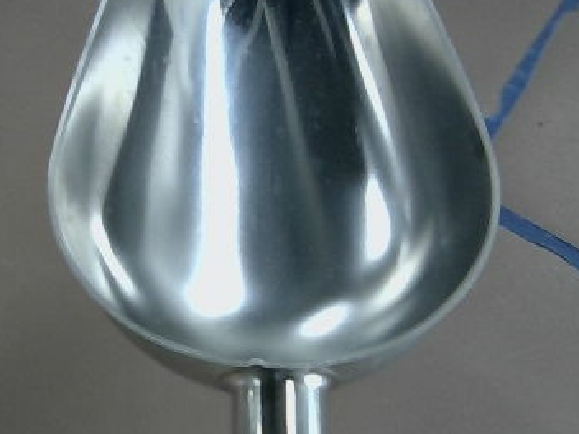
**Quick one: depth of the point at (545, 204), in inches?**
15.5 in, roughly.

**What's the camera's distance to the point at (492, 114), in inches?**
Approximately 16.3 in.

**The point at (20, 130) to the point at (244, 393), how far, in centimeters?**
I'd say 31.3 cm.

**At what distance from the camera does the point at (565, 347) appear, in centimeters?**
I'd estimate 36.3 cm.

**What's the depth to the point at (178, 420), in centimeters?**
About 34.0 cm from the camera.

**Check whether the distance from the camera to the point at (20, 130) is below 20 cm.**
No.

